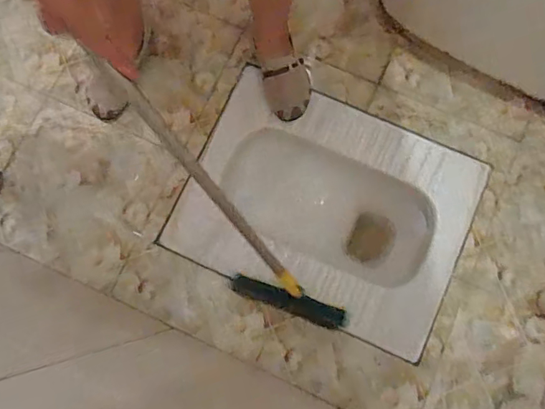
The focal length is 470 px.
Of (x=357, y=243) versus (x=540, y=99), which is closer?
(x=540, y=99)

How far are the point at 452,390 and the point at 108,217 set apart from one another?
719mm

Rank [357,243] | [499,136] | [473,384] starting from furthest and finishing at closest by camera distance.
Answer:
[357,243] > [499,136] > [473,384]

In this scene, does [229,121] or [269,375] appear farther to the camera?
[229,121]

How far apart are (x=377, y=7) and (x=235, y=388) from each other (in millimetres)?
823

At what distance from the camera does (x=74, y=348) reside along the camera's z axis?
803 millimetres

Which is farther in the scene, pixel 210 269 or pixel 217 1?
pixel 217 1

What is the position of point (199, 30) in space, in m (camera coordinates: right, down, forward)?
(-0.157, -0.374, 1.006)

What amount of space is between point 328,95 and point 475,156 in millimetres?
317

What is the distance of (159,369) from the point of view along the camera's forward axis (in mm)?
836

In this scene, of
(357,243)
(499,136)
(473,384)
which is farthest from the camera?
(357,243)

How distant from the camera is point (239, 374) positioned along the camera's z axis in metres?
0.85

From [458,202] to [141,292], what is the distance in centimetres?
63.6

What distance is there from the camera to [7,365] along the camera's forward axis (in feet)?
2.42

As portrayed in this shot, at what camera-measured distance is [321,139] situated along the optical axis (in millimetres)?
945

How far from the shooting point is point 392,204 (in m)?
1.04

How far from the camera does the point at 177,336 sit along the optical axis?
2.859 feet

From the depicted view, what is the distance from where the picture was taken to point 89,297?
868 millimetres

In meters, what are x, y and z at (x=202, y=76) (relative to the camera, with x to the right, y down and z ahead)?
(-0.148, -0.268, 0.979)

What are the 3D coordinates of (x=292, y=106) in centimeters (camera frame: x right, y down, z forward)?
(3.9, -19.6, 93.4)

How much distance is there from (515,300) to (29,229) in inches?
37.14

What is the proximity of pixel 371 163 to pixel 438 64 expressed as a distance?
253 millimetres

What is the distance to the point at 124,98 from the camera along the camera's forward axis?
0.94 meters
